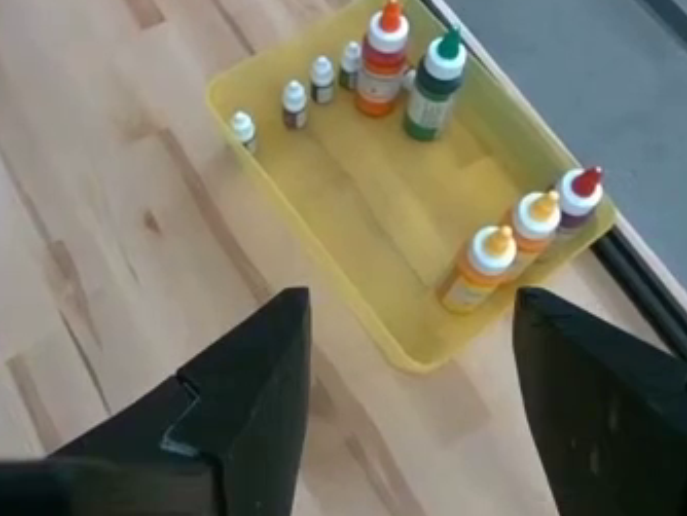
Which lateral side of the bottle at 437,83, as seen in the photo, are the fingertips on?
left
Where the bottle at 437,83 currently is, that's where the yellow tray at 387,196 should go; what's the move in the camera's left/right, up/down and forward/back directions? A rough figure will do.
33 mm to the right, 80 mm up, 46 mm back
